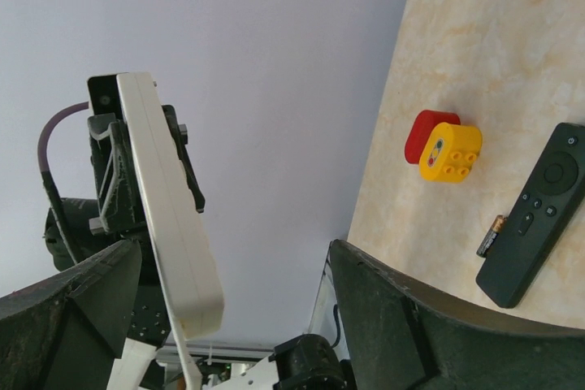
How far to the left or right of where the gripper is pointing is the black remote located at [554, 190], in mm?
Roughly 231 millimetres right for the black remote located at [554, 190].
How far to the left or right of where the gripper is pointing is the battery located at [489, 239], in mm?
Roughly 226 millimetres right for the battery located at [489, 239].
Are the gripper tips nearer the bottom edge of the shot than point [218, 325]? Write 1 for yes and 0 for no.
0.
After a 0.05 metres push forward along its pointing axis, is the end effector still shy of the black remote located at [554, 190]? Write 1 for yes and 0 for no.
1
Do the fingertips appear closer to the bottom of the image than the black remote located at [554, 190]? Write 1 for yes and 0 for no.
1.
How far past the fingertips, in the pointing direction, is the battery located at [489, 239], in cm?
Estimated 9.2 centimetres.
